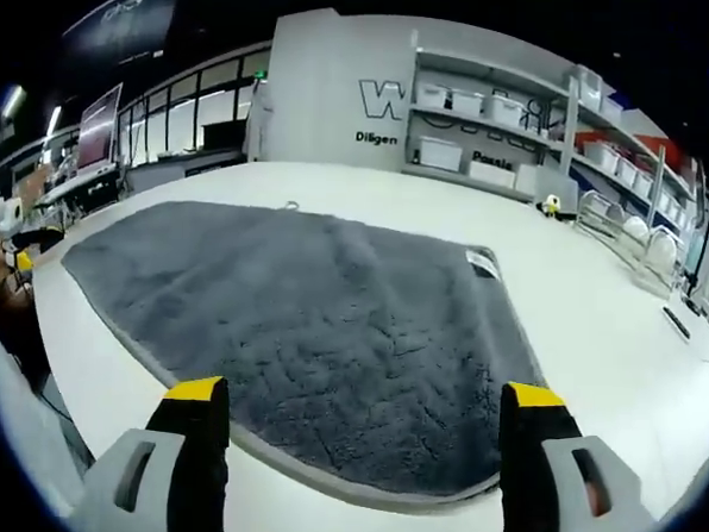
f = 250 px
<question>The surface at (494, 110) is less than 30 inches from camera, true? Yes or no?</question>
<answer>No.</answer>
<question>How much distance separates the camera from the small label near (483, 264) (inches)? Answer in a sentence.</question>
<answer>From the lens, the small label near (483, 264) is about 11.1 inches away.</answer>
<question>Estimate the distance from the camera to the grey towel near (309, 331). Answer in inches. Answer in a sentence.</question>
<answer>The range from the camera to the grey towel near (309, 331) is 7.0 inches.</answer>
